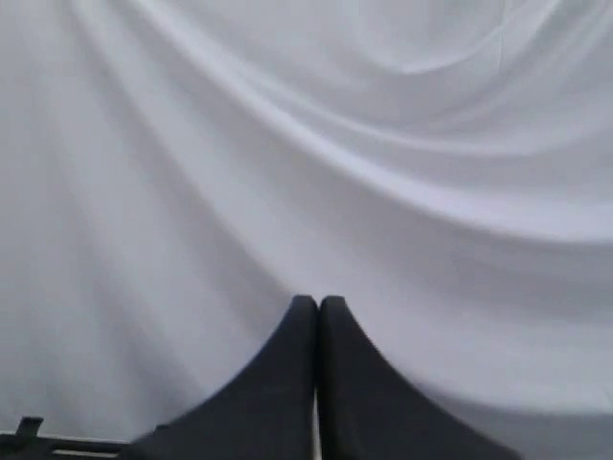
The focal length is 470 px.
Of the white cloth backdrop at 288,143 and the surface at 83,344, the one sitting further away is the surface at 83,344.
